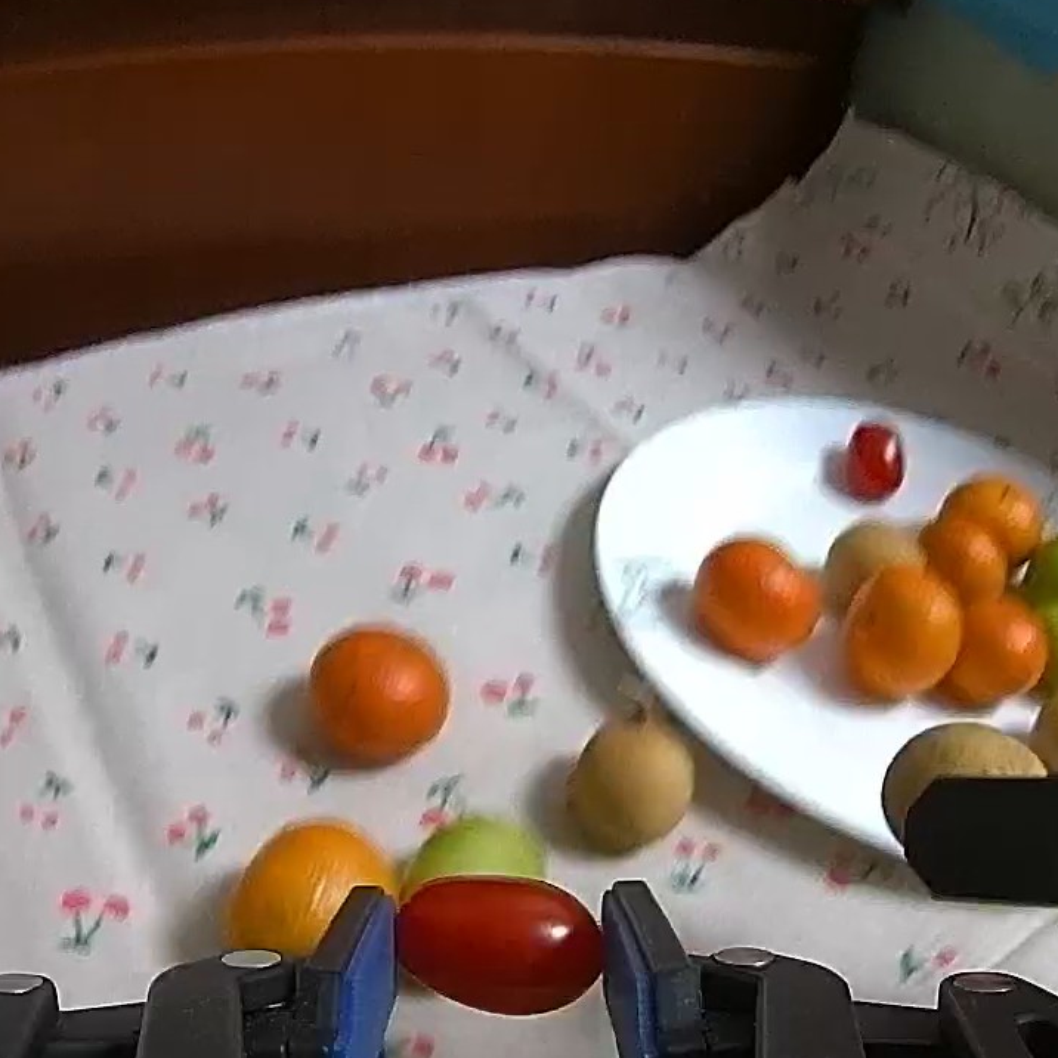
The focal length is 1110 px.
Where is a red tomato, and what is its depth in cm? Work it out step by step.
Location: (485, 942)
Edge pixels: (499, 878), (499, 1012)
Apparent size = 1012 - 878 = 134 px
Real size ≈ 1.8 cm
Distance = focal length · real size / apparent size = 1110 · 1.8 / 134 = 14.9 cm
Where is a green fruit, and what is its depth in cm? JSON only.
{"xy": [469, 848], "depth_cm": 21.3}
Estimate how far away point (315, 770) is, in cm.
25.1
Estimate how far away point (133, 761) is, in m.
0.244
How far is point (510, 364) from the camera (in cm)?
39.7
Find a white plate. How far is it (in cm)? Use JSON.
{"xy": [739, 469], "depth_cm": 34.9}
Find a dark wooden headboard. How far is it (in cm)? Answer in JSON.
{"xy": [90, 114], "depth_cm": 35.1}
